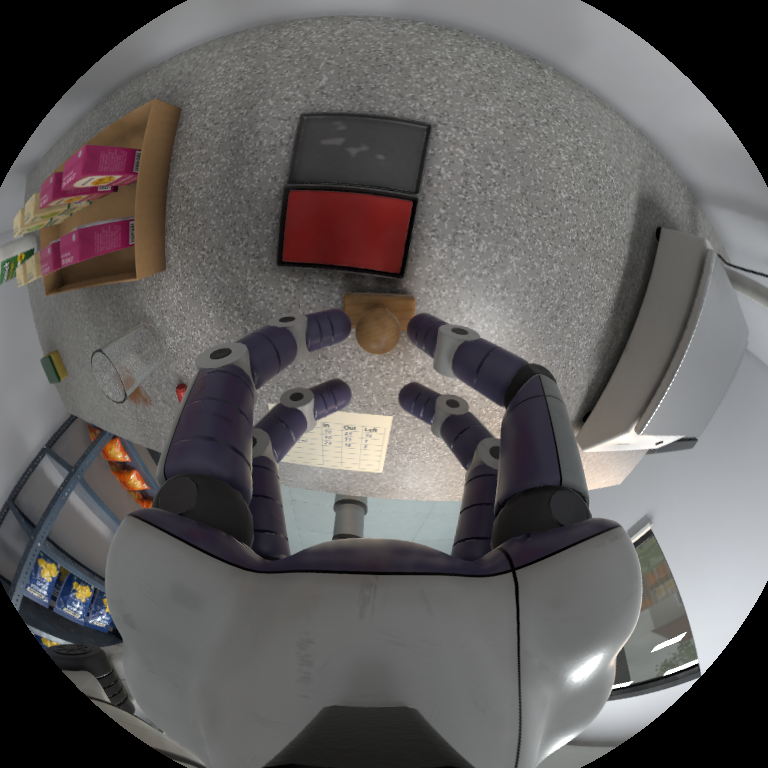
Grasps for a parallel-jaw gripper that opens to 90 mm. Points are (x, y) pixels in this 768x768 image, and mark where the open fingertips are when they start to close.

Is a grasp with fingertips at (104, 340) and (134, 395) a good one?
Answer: Yes

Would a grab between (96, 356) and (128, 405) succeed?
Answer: No

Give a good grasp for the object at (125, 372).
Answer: [[107, 331], [142, 395]]

